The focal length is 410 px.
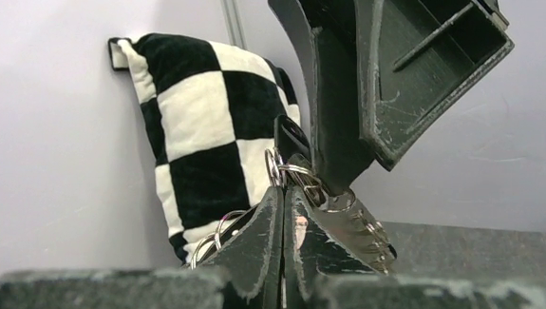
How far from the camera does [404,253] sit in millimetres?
817

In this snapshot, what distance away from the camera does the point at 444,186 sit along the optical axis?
2.898 feet

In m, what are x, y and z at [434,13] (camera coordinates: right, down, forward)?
(0.070, -0.060, 0.172)

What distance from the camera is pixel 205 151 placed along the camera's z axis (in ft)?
2.572

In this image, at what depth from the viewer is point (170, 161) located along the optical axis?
814 millimetres

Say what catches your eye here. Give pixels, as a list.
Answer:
- keyring [354, 222]

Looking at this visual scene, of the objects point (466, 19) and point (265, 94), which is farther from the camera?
point (265, 94)

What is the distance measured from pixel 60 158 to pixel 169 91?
231 mm

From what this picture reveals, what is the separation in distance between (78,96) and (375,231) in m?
0.738

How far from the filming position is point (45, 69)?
2.378 feet

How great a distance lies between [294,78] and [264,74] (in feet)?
0.482

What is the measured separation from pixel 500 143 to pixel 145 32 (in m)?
0.772

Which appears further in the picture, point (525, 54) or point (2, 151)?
point (525, 54)

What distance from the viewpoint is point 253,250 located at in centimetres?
9.0

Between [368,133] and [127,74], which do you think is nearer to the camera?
[368,133]

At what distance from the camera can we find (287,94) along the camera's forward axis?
997mm

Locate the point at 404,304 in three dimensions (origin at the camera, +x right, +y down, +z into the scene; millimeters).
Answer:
(10, 12, 32)

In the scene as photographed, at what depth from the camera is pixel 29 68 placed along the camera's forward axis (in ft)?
2.311
